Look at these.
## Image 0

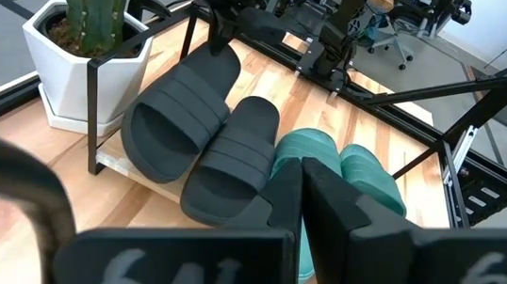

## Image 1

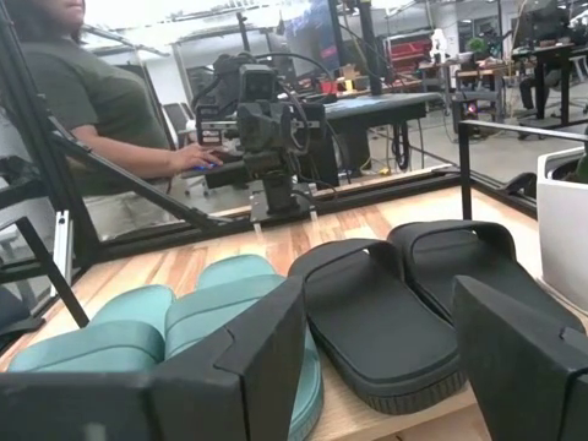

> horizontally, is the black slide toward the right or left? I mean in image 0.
Left
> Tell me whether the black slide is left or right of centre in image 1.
Right
